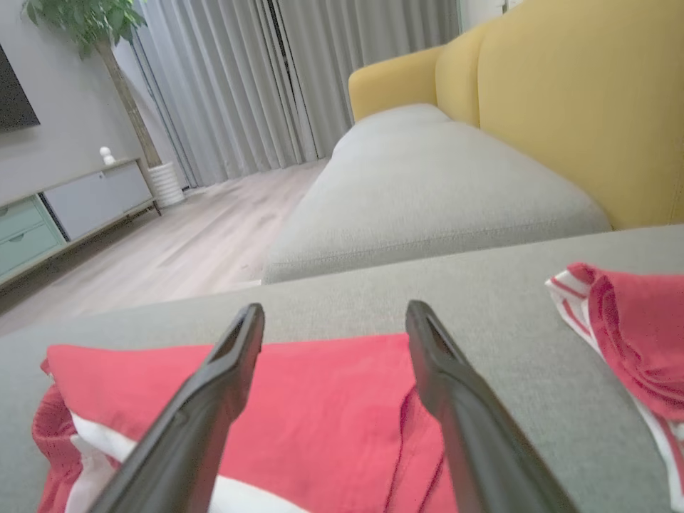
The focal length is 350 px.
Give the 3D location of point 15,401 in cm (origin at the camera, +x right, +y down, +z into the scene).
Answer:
(-30.5, 13.5, 29.8)

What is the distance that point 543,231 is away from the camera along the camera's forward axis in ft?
1.658

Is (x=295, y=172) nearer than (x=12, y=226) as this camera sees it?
No

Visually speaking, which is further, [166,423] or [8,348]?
[8,348]

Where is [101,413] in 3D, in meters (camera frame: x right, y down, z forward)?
(-0.137, 0.089, 0.185)

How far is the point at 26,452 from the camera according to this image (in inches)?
9.14

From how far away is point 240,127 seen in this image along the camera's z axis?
3618 mm

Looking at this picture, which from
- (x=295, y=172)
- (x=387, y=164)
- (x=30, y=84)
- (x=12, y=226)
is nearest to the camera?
(x=387, y=164)

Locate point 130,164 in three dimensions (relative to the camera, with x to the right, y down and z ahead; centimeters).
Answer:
(-162.3, -70.4, 268.1)

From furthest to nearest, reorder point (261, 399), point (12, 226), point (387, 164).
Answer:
point (12, 226) → point (387, 164) → point (261, 399)

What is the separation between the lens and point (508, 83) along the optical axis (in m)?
1.007

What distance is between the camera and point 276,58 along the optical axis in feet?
10.935

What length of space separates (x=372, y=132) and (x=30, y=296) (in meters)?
2.026

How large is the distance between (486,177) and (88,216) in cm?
248.0

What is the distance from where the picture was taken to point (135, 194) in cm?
267.5

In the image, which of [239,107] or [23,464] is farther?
[239,107]

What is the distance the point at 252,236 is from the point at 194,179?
2.457m

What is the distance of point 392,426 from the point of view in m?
0.161

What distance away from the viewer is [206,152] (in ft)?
12.263

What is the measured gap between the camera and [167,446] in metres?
0.060

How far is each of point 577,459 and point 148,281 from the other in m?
1.775

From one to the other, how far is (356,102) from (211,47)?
168.6 cm

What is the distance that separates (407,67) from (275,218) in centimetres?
140.1
